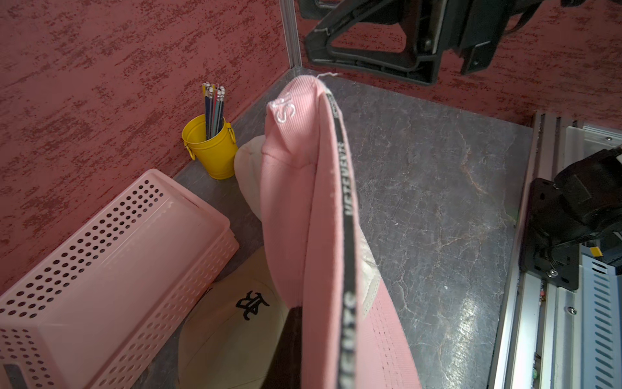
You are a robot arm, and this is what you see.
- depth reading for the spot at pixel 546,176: 44.9cm.
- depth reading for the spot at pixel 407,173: 49.3cm.
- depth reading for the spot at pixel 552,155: 47.3cm.
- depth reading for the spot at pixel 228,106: 66.5cm.
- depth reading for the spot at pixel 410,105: 61.3cm.
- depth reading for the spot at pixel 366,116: 60.8cm.
